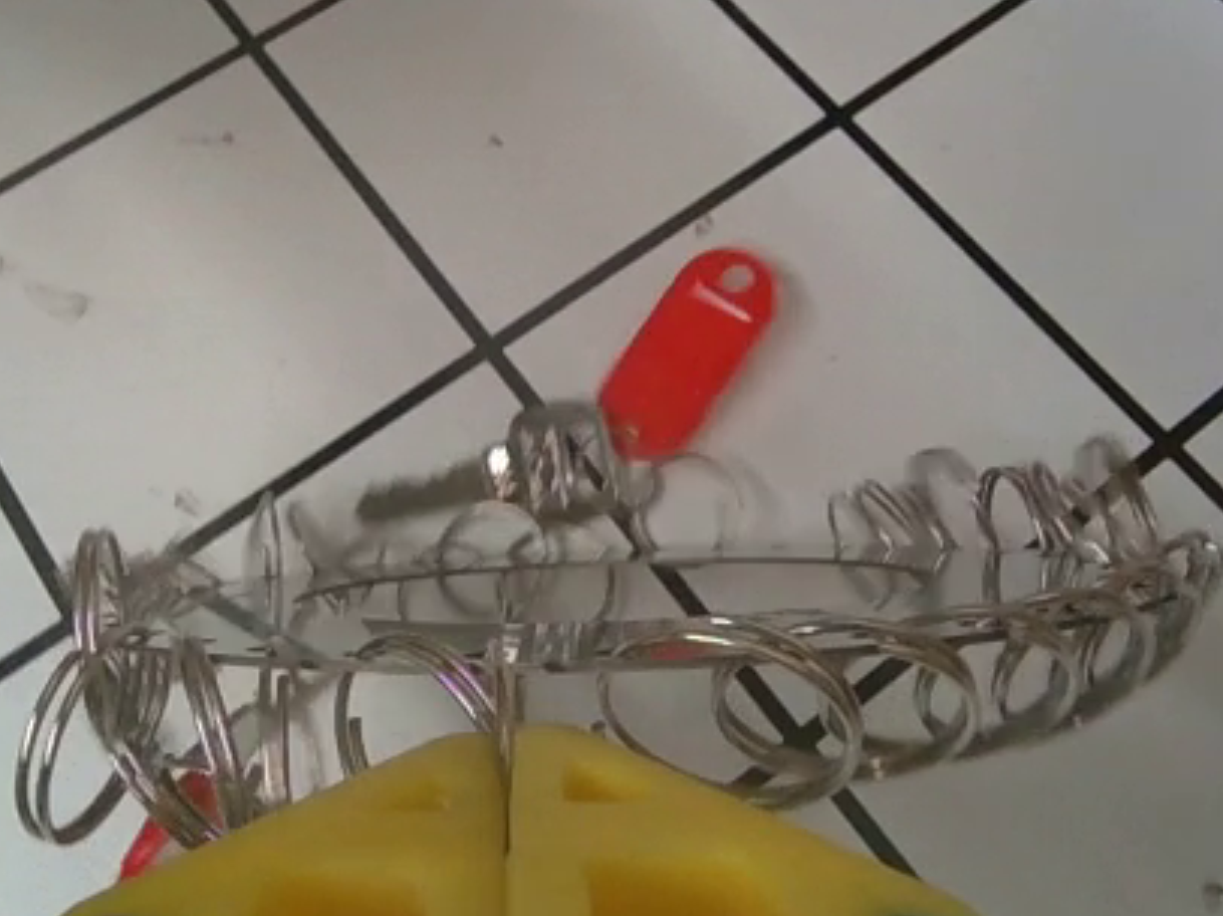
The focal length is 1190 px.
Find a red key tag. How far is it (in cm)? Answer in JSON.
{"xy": [712, 314], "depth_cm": 24.5}
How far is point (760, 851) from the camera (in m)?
0.070
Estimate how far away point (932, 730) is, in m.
0.221
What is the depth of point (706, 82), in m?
0.281
